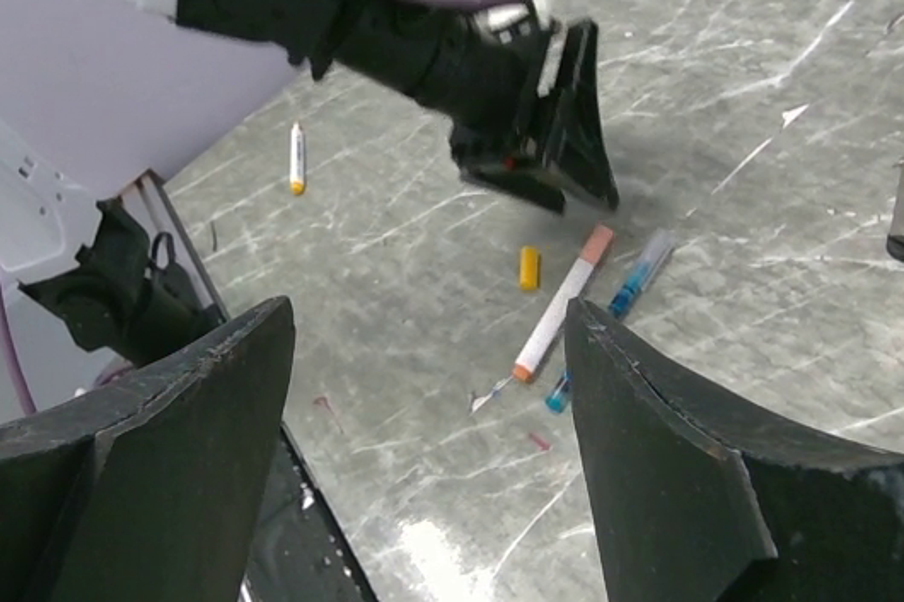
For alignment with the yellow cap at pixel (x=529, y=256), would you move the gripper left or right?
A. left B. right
B. right
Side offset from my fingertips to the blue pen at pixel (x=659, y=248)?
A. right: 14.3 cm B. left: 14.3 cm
A. right: 14.3 cm
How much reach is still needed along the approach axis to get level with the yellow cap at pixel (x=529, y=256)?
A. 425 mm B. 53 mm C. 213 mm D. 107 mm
C. 213 mm
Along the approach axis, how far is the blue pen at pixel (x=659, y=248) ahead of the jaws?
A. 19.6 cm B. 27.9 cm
A. 19.6 cm
